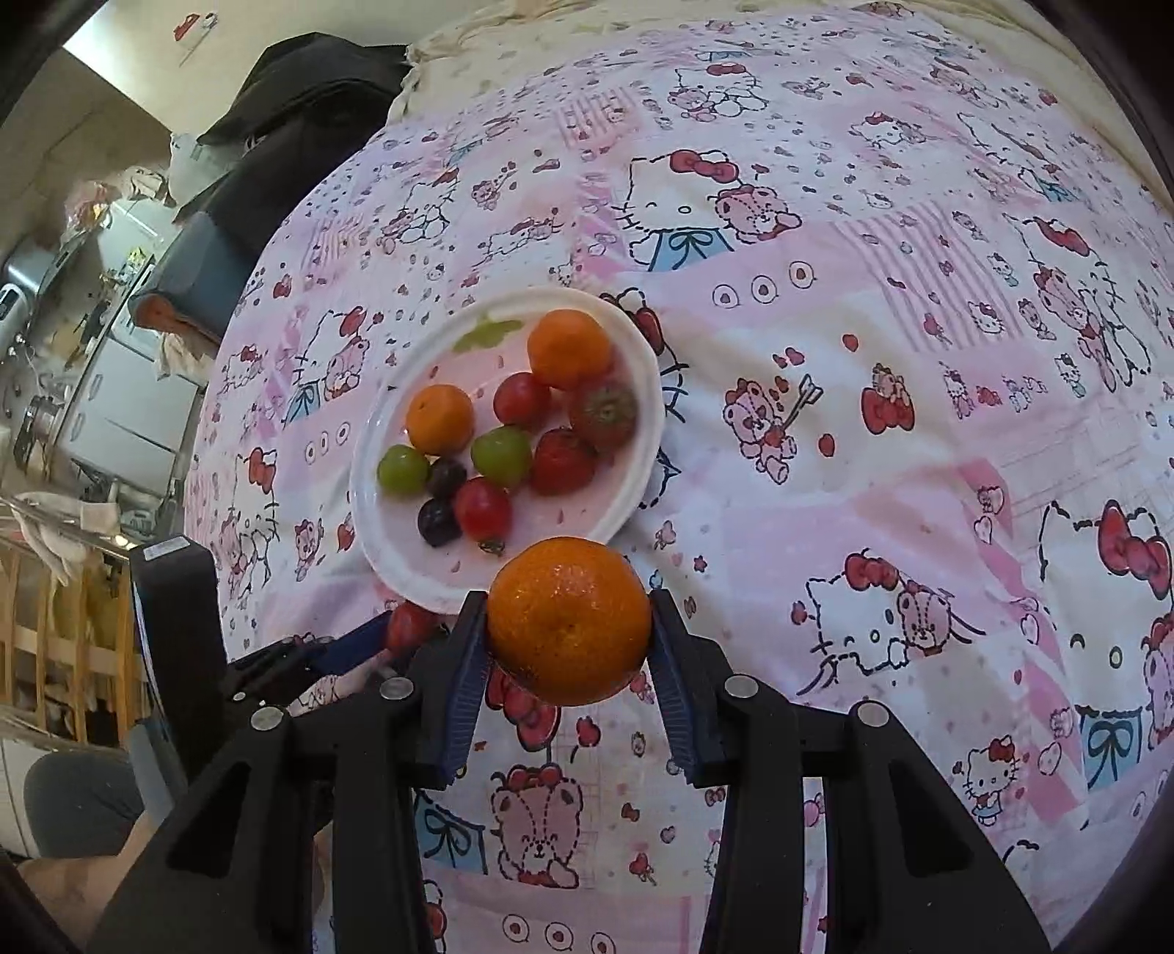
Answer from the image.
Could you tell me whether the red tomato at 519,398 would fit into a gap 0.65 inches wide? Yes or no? no
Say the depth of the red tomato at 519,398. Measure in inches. approx. 9.4 inches
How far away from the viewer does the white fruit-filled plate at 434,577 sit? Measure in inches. approx. 9.1 inches
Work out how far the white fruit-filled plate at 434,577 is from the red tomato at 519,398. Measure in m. approx. 0.107 metres
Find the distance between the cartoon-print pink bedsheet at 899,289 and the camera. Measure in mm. approx. 164 millimetres
